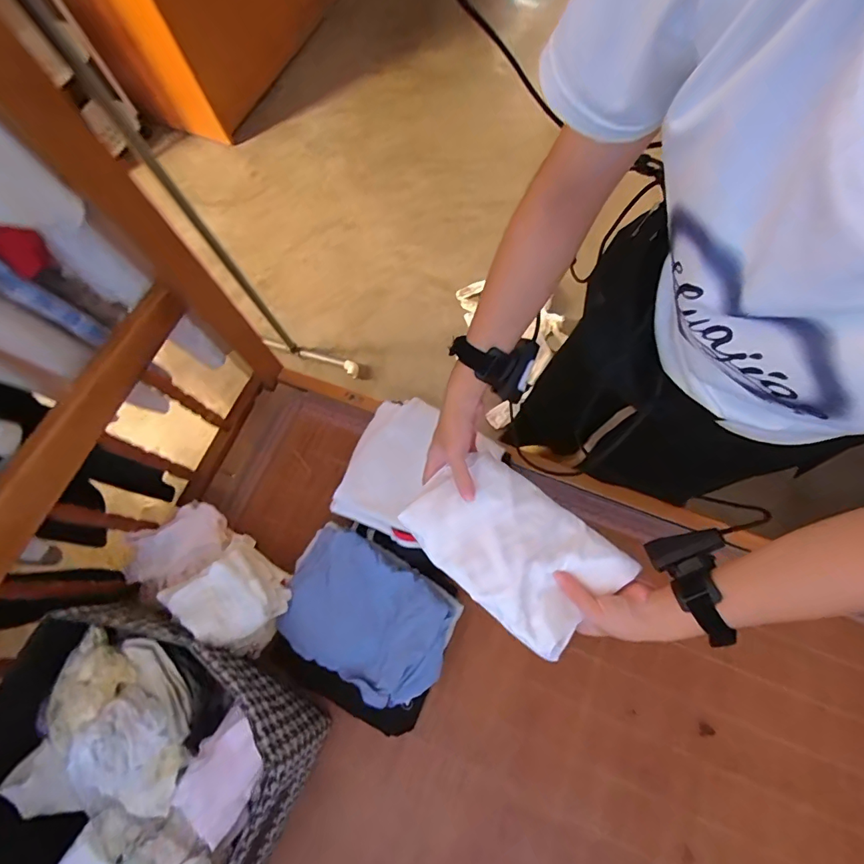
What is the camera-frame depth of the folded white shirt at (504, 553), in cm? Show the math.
Edge pixels: (427, 483), (581, 621)
True span parallel to the image plane ≈ 21.7 cm
Apparent span = √((581 − 427)² + (621 − 483)²) = 207 px
Focal length ≈ 450 px
Depth = focal length × true span / apparent span = 450 × 21.7 / 207 = 47.2 cm
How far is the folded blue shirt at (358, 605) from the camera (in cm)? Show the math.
Edge pixels: (295, 568), (440, 670)
True span parallel to the image plane ≈ 27.5 cm
Apparent span = √((440 − 295)² + (670 − 568)²) = 177 px
Depth = focal length × true span / apparent span = 450 × 27.5 / 177 = 69.9 cm
